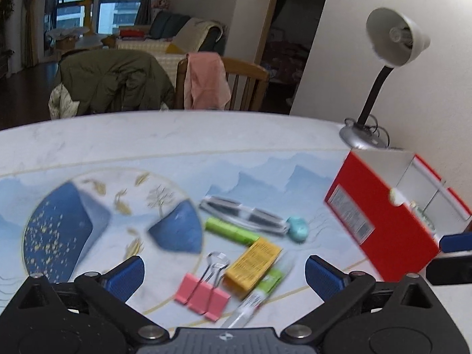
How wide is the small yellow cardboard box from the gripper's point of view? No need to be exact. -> Approximately 33 mm.
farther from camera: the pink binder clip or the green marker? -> The green marker.
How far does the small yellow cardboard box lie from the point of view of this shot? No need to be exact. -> Approximately 261 mm.
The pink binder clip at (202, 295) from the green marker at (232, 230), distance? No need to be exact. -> Approximately 101 mm.
